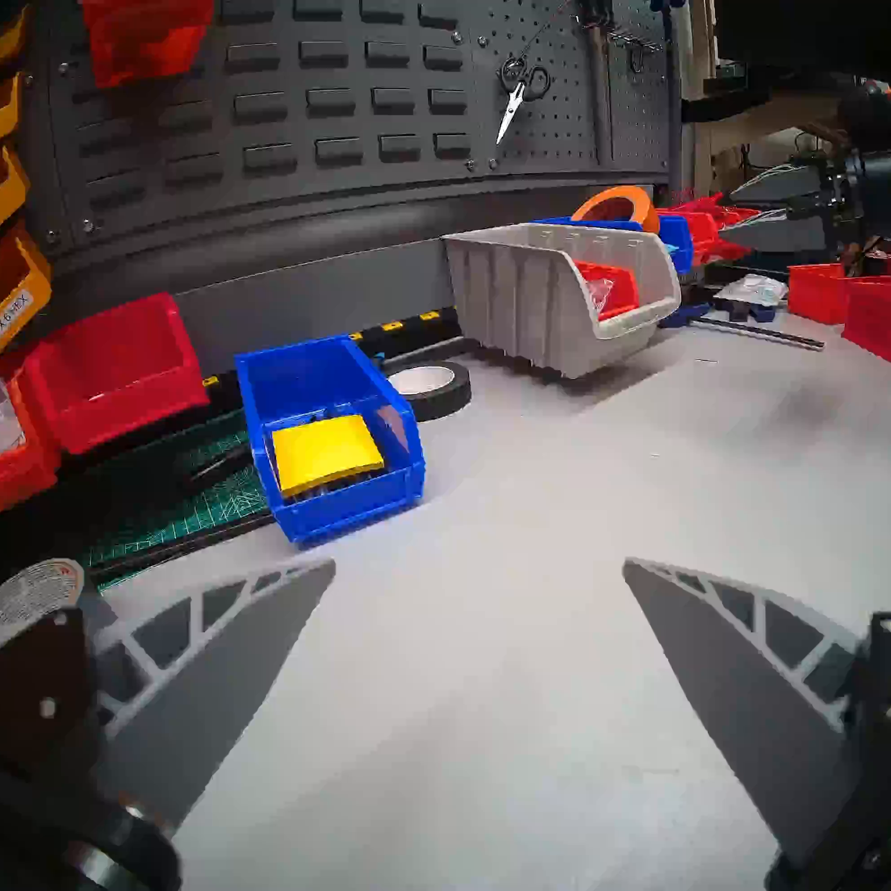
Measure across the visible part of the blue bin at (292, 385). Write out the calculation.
Actual span ≈ 10.4 cm
Edge pixels: (253, 453), (415, 420)
Span in the image = sqrt((415 - 253)^2 + (453 - 420)^2) = 165 px
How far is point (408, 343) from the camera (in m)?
0.640
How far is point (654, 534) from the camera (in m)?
0.269
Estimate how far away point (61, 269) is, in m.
0.306
